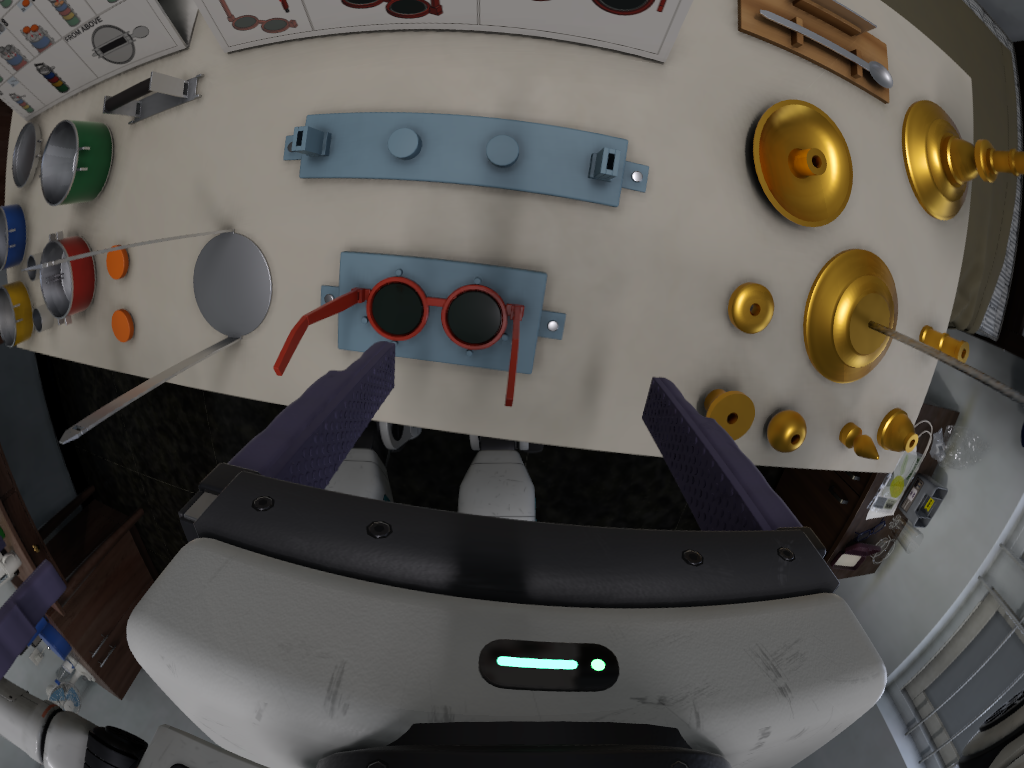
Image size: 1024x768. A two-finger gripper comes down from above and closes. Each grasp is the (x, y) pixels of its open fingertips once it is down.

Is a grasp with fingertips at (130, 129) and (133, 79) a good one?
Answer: Yes

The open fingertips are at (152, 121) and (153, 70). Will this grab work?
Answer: Yes

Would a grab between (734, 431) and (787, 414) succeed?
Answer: No

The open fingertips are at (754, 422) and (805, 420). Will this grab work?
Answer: Yes

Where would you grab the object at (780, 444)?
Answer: [[760, 448], [798, 401]]

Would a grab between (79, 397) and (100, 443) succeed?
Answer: Yes

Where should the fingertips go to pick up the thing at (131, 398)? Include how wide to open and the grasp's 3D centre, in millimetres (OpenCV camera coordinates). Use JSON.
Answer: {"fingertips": [[86, 397], [108, 432]], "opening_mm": 30, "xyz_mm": [-279, 21, 185]}

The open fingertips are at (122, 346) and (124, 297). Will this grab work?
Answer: Yes

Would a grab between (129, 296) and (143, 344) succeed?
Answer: No

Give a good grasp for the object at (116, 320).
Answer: [[119, 300], [132, 347]]

